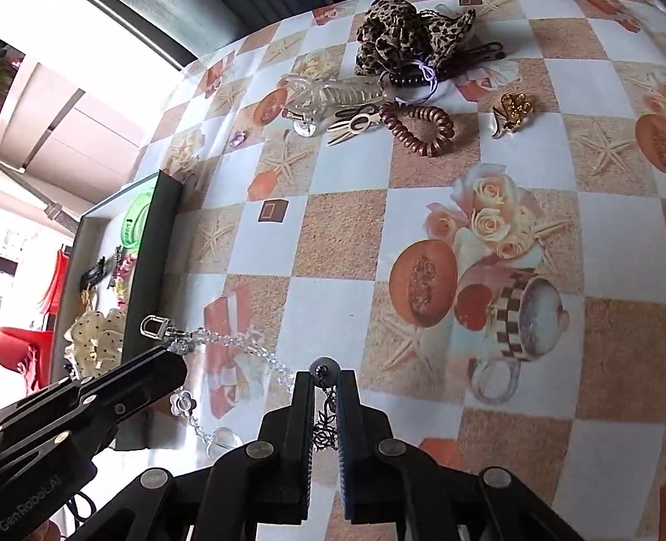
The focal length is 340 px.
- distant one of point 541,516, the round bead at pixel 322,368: The round bead at pixel 322,368.
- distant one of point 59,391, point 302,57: Point 302,57.
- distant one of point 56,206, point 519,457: Point 56,206.
